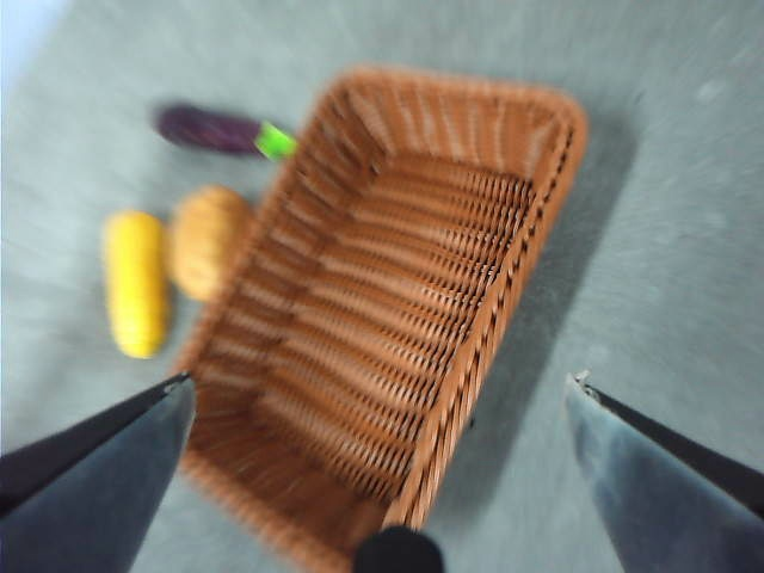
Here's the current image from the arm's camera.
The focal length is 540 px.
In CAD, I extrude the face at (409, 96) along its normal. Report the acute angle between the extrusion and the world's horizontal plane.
17°

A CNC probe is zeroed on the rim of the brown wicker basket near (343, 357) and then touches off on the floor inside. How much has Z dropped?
58 mm

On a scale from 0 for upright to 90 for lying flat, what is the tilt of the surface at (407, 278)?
88°

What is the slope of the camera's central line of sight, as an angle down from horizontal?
59°

